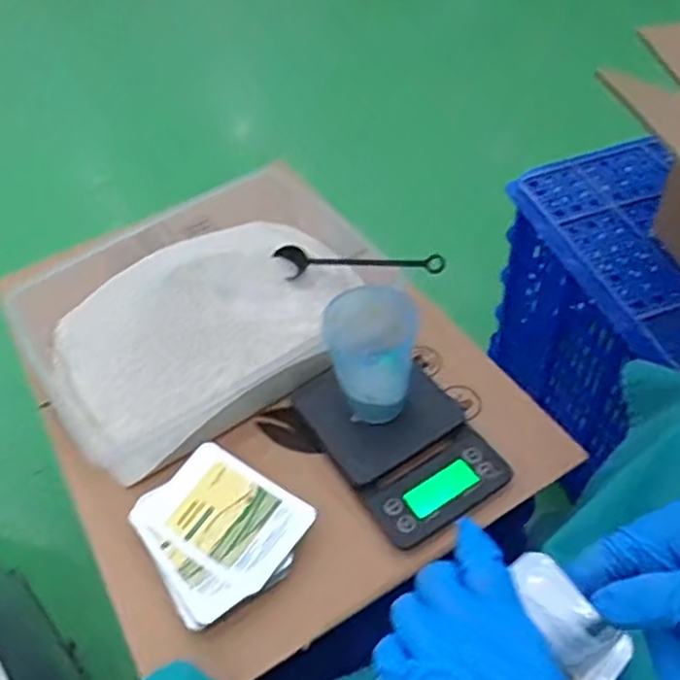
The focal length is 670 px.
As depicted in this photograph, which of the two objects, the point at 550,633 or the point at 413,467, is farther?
the point at 413,467

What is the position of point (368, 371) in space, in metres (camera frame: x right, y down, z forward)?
(0.025, 0.028, 0.592)

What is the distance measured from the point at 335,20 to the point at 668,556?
0.921m

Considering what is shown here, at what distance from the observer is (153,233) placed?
3.051ft

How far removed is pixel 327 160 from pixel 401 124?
224 millimetres

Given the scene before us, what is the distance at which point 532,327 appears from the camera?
105.1cm

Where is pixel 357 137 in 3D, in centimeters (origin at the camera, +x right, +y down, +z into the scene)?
(3.2, -36.0, 118.9)

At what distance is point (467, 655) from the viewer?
29.8cm

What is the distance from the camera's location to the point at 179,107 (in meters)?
1.295

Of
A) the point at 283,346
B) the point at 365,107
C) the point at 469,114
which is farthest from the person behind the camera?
the point at 365,107

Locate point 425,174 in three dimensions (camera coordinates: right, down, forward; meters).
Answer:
(0.146, -0.285, 1.148)

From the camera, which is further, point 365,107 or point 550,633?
point 365,107

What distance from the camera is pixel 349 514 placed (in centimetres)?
59.3

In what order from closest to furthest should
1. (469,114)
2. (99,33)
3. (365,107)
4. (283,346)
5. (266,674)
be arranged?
(266,674)
(283,346)
(469,114)
(365,107)
(99,33)

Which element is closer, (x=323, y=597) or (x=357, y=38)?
(x=323, y=597)

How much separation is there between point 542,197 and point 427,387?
1.324 feet

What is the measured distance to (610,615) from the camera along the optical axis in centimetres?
31.2

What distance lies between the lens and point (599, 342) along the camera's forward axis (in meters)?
0.828

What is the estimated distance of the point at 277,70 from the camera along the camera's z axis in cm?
116.4

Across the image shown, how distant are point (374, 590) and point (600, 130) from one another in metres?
0.754

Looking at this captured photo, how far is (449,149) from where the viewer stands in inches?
42.17

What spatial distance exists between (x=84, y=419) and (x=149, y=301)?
136mm

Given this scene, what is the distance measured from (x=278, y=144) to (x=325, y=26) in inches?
11.54
